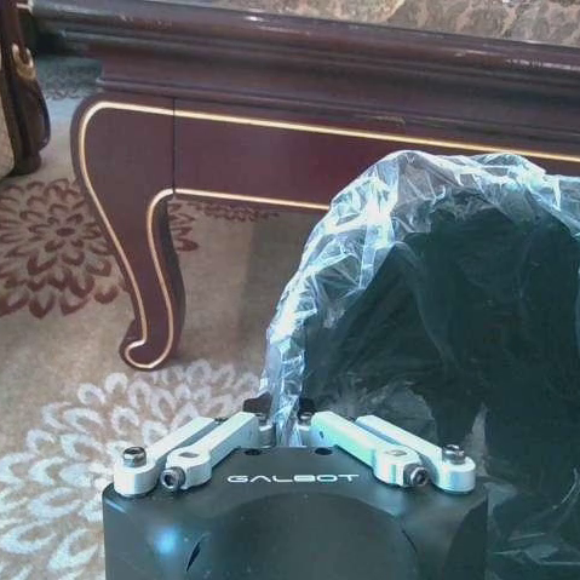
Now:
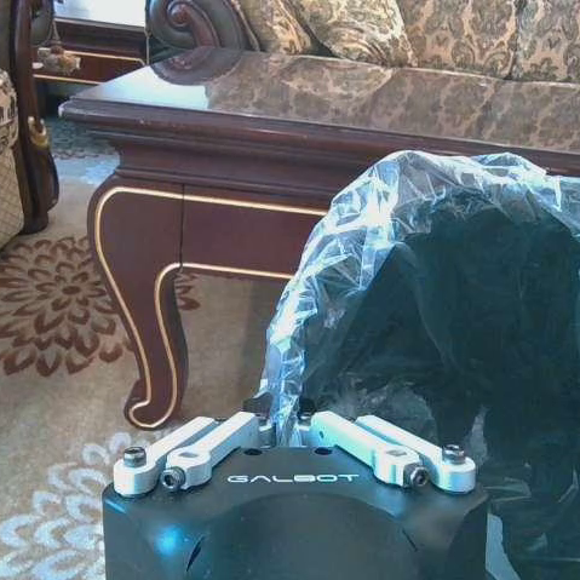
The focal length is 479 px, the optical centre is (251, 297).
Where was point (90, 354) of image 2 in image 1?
[85, 295]
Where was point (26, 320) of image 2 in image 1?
[18, 261]
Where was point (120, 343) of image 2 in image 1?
[115, 284]
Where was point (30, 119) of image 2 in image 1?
[15, 47]
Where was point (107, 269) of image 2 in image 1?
[94, 197]
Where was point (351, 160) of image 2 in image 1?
[360, 64]
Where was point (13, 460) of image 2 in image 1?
[7, 400]
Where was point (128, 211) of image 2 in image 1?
[115, 130]
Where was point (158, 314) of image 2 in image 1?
[150, 245]
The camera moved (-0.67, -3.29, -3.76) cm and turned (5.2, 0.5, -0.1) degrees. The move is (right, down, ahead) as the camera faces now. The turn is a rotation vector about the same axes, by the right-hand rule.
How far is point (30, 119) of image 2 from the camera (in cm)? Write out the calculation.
Match in image 1: (15, 47)
Lens distortion: small
Corrected for the turn = (15, 47) rotated by (-5.2, -0.5, 0.1) degrees = (20, 99)
Shift in y = 99 − 119 = -20 px
Pixels from centre = 99 − 297 = -198 px
Depth = (focal length × move down − pixels from centre × move ahead) ÷ shift = (479 × (-3.29) − (-198) × (-3.76)) ÷ (-20) = (-1575.91 − 744.48) ÷ (-20) = -2320.39 ÷ (-20) = 116.0 cm
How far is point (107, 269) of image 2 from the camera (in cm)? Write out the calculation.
Match in image 1: (94, 197)
Lens distortion: small
Corrected for the turn = (94, 197) rotated by (-5.2, -0.5, 0.1) degrees = (92, 241)
Shift in y = 241 − 269 = -28 px
Pixels from centre = 241 − 297 = -56 px
Depth = (focal length × move down − pixels from centre × move ahead) ÷ shift = (479 × (-3.29) − (-56) × (-3.76)) ÷ (-28) = (-1575.91 − 210.56) ÷ (-28) = -1786.47 ÷ (-28) = 63.8 cm
